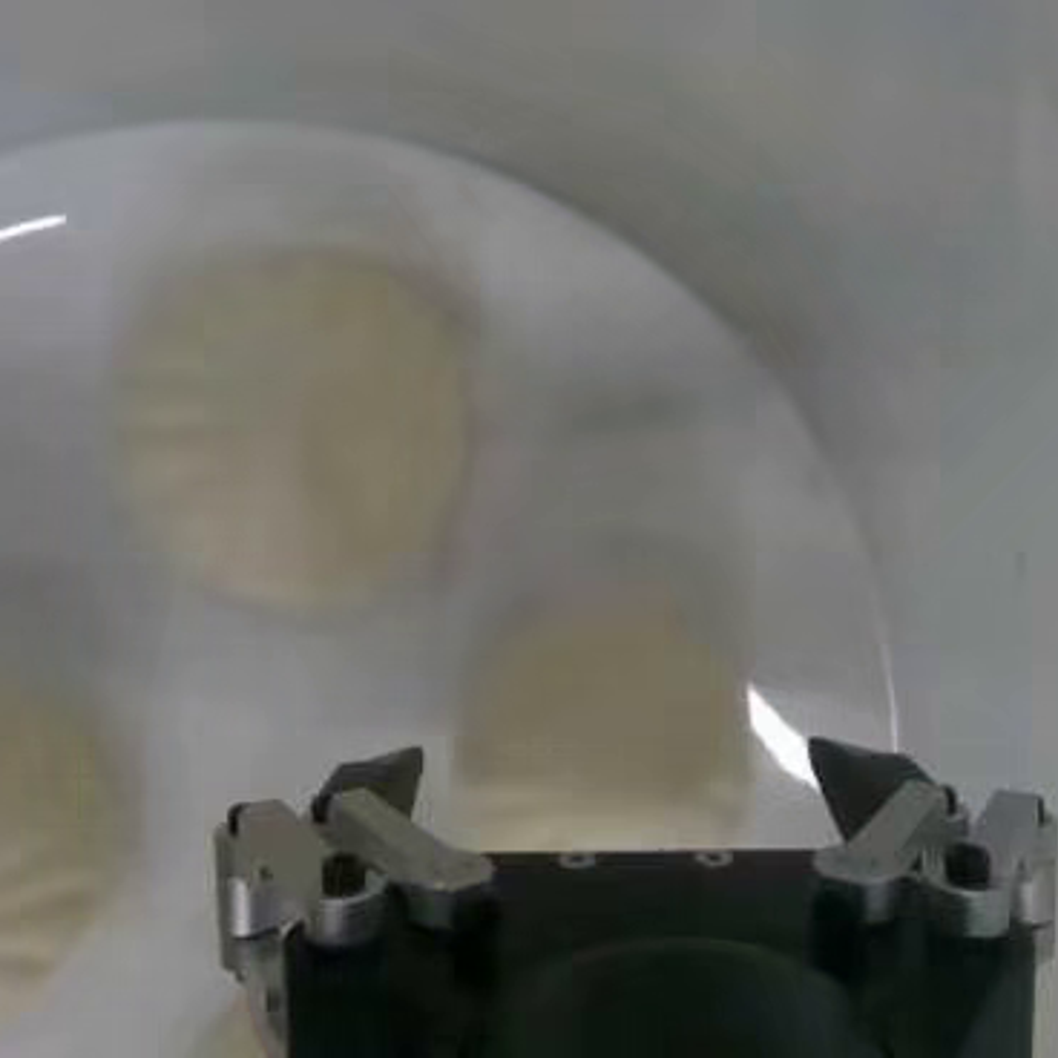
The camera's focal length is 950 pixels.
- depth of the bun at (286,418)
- 23 cm.
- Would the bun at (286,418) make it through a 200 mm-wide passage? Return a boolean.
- True
